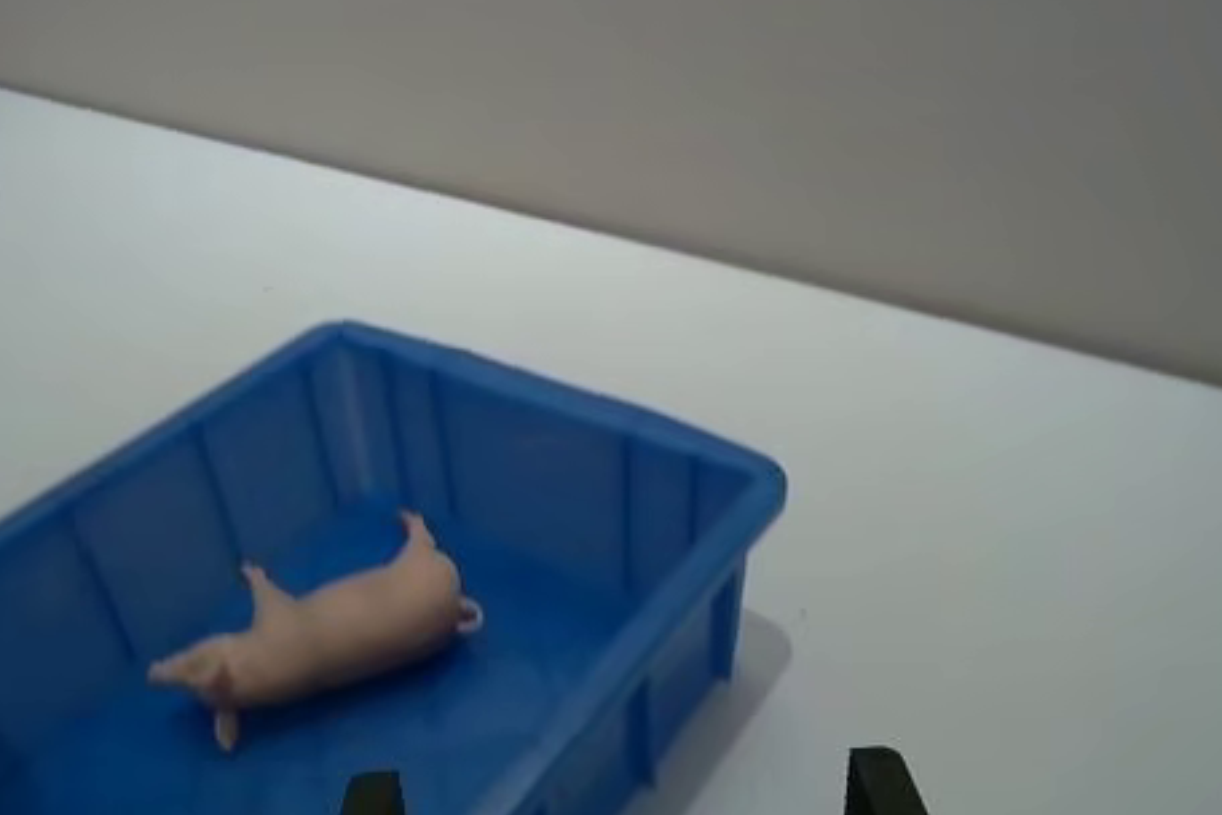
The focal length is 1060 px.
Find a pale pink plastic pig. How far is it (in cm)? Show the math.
Position in the image: (389, 615)
Edges: (179, 685), (445, 558)
Size in the image = √((445 − 179)² + (685 − 558)²) = 295 px
Real size ≈ 8.5 cm
Distance = focal length × real size / size in the image = 1060 × 8.5 / 295 = 30.5 cm
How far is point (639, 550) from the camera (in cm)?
34.2
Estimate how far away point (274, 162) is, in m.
0.669
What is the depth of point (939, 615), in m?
0.352
